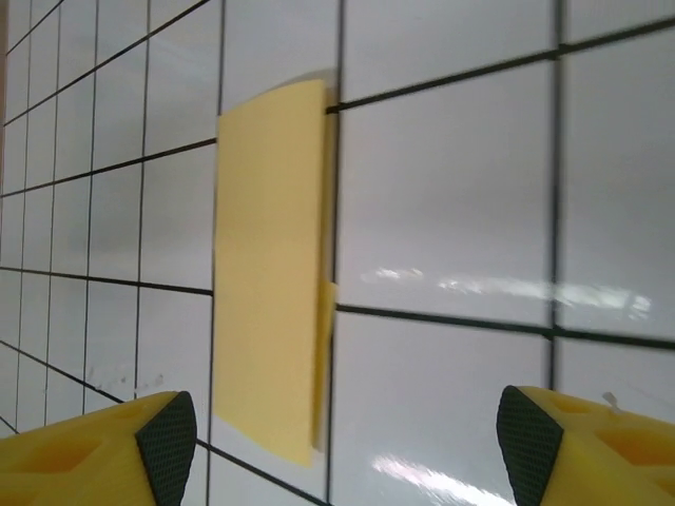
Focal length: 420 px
In the photo, the yellow paper at (272, 308) is found to the left of the gripper.
